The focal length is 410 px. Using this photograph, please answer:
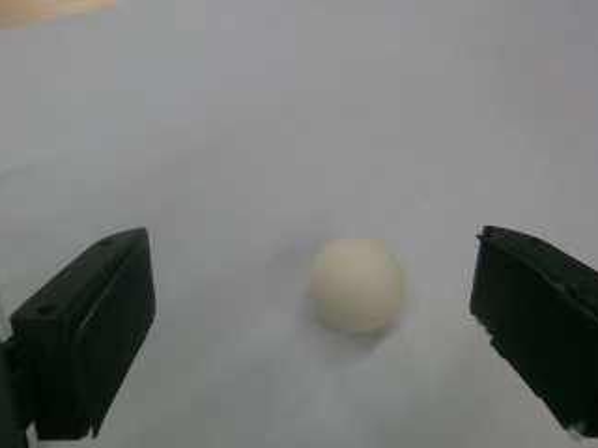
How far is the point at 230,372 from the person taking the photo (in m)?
0.165

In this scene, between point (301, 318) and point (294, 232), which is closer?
point (301, 318)

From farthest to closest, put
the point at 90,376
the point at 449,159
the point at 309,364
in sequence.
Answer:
the point at 449,159 > the point at 309,364 > the point at 90,376

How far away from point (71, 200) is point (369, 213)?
0.154m

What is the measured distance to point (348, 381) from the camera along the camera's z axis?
6.76 inches

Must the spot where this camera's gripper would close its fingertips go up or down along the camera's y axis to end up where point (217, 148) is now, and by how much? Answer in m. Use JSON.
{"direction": "up", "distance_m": 0.051}

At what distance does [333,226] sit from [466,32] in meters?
0.232

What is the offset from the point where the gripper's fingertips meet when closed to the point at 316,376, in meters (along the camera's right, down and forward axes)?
(0.005, 0.056, 0.057)

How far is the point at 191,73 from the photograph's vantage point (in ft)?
0.850

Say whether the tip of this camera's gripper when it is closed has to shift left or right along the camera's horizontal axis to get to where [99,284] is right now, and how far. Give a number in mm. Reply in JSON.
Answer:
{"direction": "left", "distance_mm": 39}

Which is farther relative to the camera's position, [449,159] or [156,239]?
[449,159]

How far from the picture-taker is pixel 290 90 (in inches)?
10.44

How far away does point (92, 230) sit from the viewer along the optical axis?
189mm

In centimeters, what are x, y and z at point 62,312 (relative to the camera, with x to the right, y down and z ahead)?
(-3.8, 1.4, 6.3)

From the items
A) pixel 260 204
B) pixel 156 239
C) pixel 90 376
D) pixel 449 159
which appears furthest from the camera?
pixel 449 159

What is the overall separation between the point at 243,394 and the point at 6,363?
0.115m

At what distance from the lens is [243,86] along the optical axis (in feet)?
0.852

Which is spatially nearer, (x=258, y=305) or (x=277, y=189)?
(x=258, y=305)

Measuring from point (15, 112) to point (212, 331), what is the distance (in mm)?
172

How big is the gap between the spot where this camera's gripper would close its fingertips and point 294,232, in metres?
0.094

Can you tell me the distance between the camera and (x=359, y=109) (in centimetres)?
26.6

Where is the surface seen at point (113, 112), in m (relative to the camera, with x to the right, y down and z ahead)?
(-0.109, -0.065, 0.231)

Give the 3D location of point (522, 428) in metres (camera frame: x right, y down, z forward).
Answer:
(0.093, 0.085, 0.174)

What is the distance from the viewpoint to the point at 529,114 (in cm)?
28.9

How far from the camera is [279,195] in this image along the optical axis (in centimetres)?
21.8

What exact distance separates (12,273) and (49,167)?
6.1 centimetres
